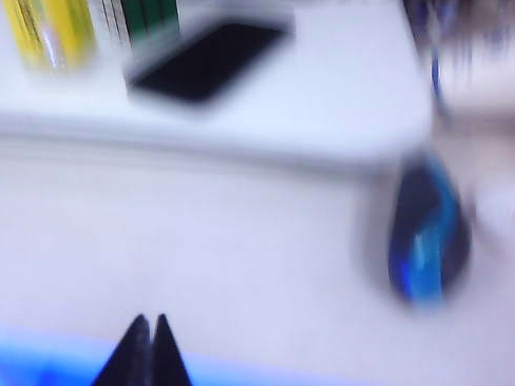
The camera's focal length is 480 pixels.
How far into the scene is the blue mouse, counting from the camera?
approximately 9.7 in
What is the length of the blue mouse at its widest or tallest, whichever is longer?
approximately 3.2 in
